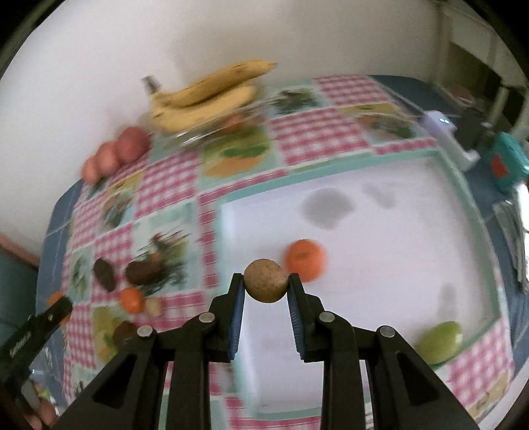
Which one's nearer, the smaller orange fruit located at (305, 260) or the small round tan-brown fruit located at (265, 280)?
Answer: The small round tan-brown fruit
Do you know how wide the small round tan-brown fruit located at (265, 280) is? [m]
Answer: About 0.024 meters
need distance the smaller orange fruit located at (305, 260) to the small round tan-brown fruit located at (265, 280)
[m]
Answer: About 0.066 meters
